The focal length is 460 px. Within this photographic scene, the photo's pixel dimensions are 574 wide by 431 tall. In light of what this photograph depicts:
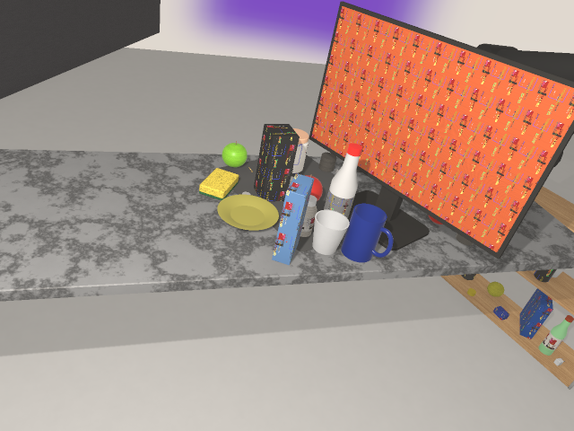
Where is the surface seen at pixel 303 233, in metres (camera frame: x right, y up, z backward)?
(0.038, -0.043, -1.078)

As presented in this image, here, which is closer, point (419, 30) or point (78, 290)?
point (78, 290)

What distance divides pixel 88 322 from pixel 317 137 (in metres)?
1.307

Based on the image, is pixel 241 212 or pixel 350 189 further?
pixel 241 212

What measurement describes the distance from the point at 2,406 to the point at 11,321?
0.398 m

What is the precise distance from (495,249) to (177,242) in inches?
26.67

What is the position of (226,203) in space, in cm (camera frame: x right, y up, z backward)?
(-15.0, 3.0, -111.7)

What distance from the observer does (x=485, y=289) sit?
2588 millimetres

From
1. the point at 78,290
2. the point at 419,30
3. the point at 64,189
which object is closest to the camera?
the point at 78,290

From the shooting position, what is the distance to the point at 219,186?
114.8cm

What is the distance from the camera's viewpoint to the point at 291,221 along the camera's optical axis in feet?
3.044

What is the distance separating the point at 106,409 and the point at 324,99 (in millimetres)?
1317

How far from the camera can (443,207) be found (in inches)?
41.45

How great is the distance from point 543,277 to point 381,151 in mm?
1476

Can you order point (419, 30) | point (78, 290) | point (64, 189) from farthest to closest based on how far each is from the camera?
1. point (64, 189)
2. point (419, 30)
3. point (78, 290)

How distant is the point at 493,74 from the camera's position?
0.897 metres

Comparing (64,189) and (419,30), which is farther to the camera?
(64,189)

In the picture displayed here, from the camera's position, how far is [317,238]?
1.023m

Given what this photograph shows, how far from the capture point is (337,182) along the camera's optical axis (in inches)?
40.39

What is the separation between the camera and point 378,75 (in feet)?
3.578

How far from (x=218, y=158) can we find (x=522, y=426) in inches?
65.01

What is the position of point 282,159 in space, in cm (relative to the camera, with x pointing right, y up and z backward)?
(-1.3, 13.7, -111.7)

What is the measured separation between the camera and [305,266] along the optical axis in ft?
3.277
